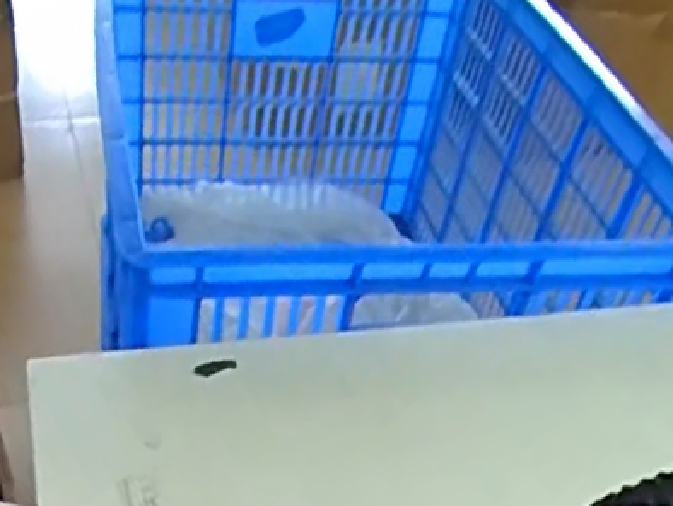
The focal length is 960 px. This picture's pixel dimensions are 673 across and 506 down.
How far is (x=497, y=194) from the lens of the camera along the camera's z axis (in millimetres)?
1151

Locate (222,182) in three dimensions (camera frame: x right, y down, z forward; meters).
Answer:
(-0.161, -0.099, 1.356)

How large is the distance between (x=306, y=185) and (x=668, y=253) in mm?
692

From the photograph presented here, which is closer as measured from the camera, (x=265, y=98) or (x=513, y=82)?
(x=513, y=82)

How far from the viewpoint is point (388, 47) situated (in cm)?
128.8

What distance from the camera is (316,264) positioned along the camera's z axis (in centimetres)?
69.9

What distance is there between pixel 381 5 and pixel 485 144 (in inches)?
8.86

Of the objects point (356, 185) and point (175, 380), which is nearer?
point (175, 380)

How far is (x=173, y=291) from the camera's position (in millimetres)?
675

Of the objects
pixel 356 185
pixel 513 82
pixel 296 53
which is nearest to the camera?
pixel 513 82

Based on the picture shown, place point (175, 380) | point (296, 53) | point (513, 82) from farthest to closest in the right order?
1. point (296, 53)
2. point (513, 82)
3. point (175, 380)

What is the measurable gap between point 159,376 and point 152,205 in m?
0.73

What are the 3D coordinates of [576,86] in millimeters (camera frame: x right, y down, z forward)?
(228, -158, 996)

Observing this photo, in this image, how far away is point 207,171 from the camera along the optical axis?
133.7cm

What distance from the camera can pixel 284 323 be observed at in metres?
0.71

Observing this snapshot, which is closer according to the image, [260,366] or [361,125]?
[260,366]

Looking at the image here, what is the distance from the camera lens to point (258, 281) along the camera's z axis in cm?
69.5

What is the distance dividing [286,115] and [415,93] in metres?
0.17

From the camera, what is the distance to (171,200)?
133.7 cm

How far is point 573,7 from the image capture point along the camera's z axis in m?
2.12

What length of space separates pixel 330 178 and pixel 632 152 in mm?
554

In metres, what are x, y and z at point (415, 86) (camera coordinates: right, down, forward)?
(0.101, -0.218, 1.329)

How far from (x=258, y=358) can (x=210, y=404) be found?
0.05 metres
